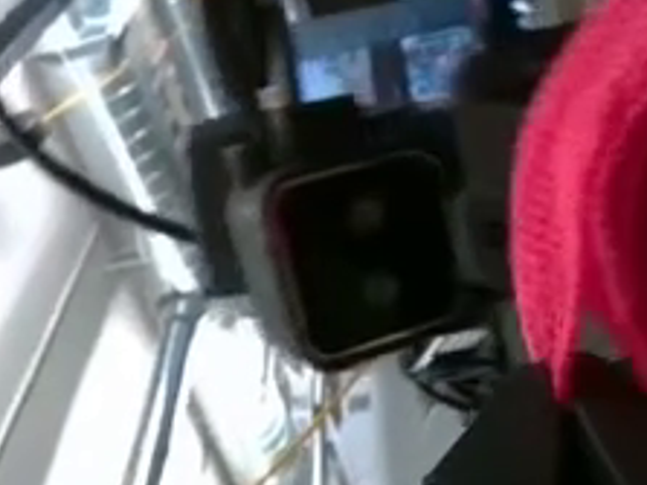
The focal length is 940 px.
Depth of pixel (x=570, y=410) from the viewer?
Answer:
Close to 8.6 centimetres.
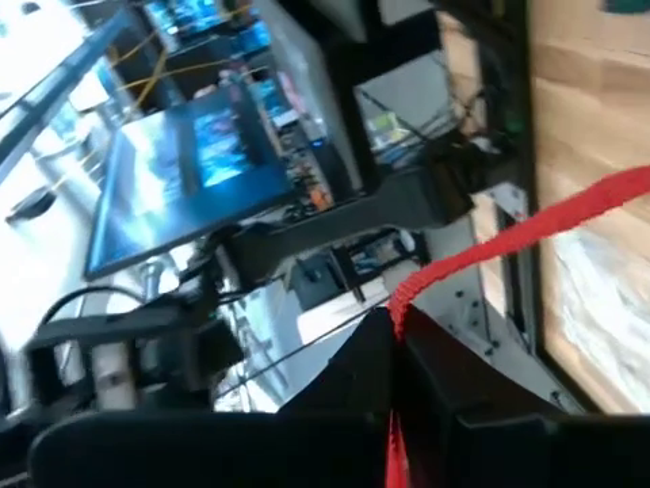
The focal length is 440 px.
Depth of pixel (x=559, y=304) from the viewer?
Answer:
Close to 57.3 centimetres.
